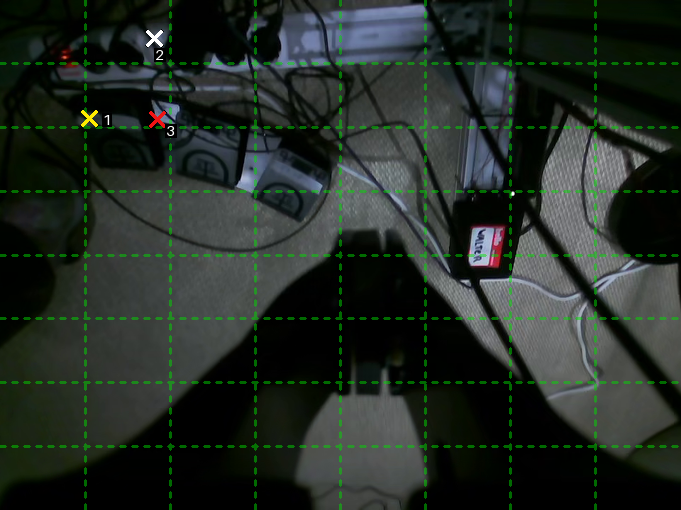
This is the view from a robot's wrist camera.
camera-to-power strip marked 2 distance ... 0.45 metres
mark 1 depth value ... 0.52 metres
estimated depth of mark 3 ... 0.53 metres
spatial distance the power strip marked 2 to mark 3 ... 0.11 metres
